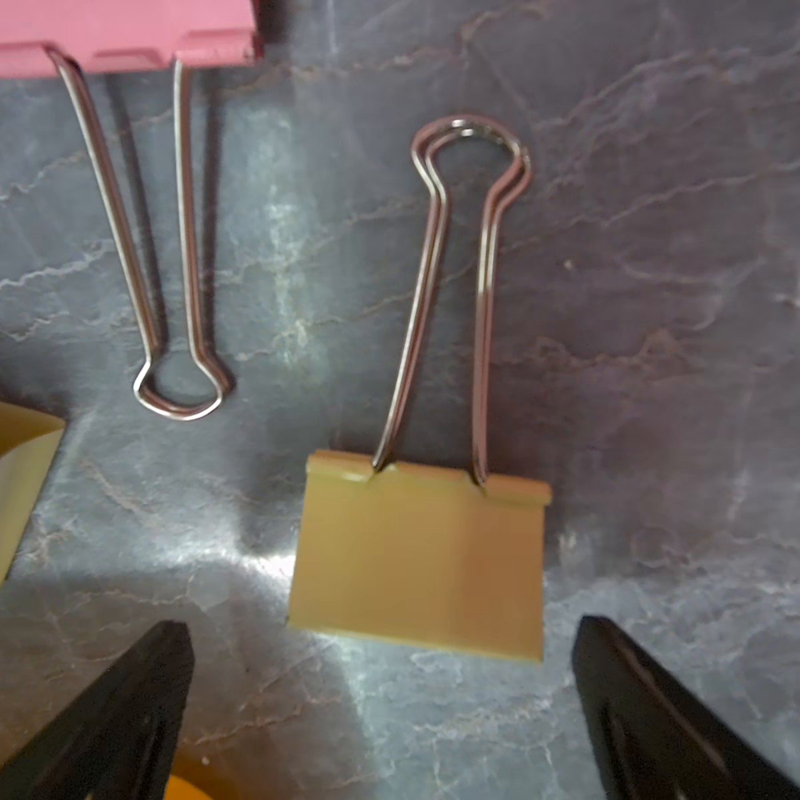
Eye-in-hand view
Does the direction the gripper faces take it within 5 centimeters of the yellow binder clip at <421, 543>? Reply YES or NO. YES
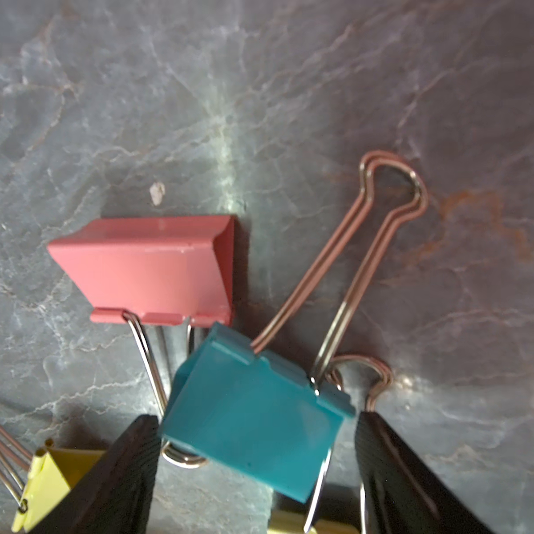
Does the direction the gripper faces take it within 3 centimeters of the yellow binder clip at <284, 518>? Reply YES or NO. NO
